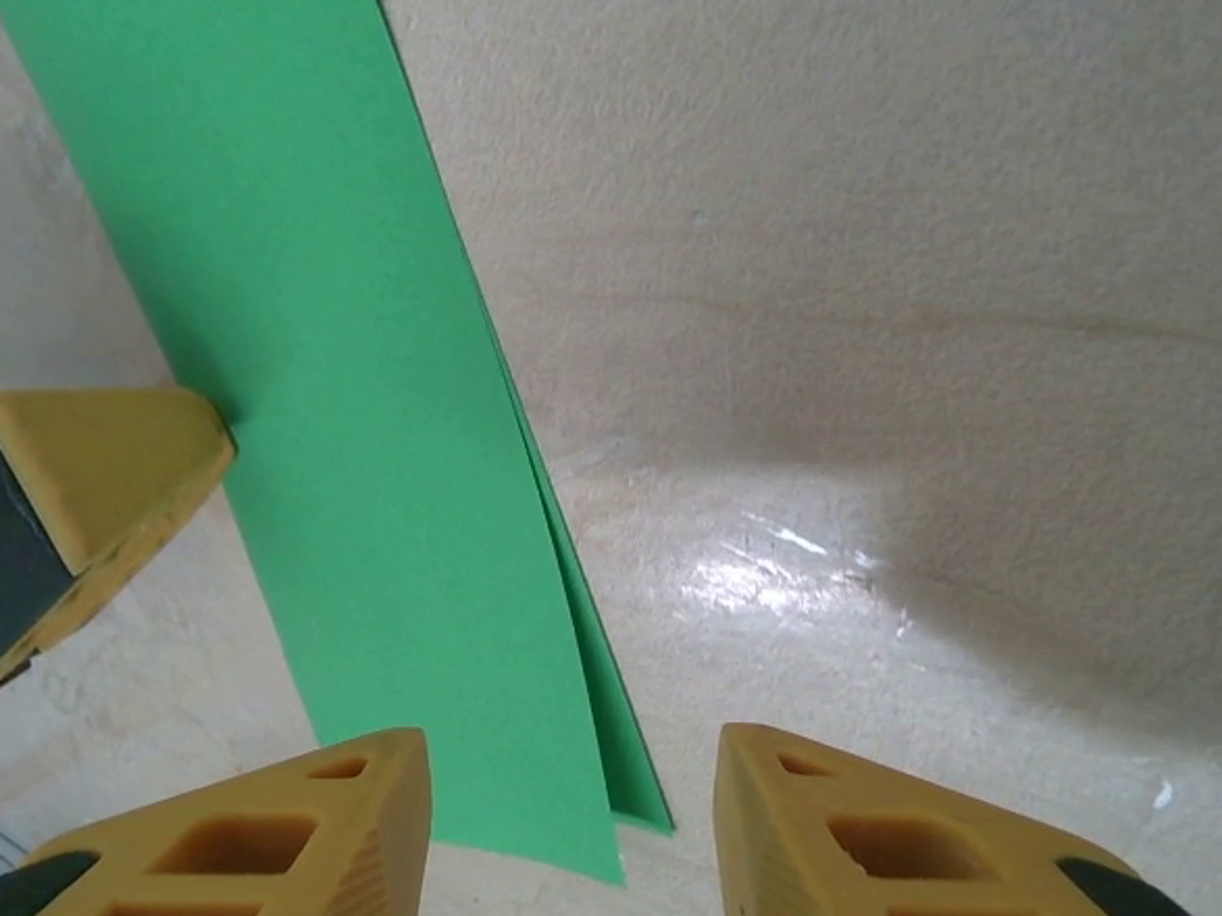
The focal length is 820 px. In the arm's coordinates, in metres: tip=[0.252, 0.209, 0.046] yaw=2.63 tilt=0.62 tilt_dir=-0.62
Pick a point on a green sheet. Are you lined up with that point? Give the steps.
Green sheet: pixel (234, 113)
Spot straight below the gripper: (717, 620)
Gap right in the image ≈ -0.097 m
Gap up in the image ≈ 0.069 m
Image right, in the arm's axes = (cos(yaw), sin(yaw)) = (cos(2.63), sin(2.63)) = (-0.872, 0.490)
Image up, in the arm's axes = (-sin(yaw), cos(yaw)) = (-0.490, -0.872)
Move = gap right × image right + gap up × image up = -0.097 × (-0.872, 0.490) + 0.069 × (-0.490, -0.872) = (0.051, -0.108) m
New position = tip + move = (0.252, 0.209) + (0.051, -0.108) = (0.303, 0.101) m
Length of the move = √(0.051² + (-0.108)²) = 0.119 m
Lined up (within 0.02 m)? 0.119 ≥ 0.02, so no
